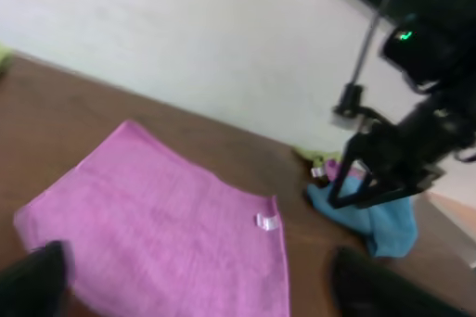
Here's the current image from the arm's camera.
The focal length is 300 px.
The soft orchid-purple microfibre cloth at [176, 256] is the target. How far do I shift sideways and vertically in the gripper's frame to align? 22 mm left / 190 mm down
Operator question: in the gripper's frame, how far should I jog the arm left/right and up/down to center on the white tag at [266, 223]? 113 mm right / 248 mm down
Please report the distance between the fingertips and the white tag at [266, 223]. approximately 416 mm
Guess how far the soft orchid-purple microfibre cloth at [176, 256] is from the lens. approximately 346 mm
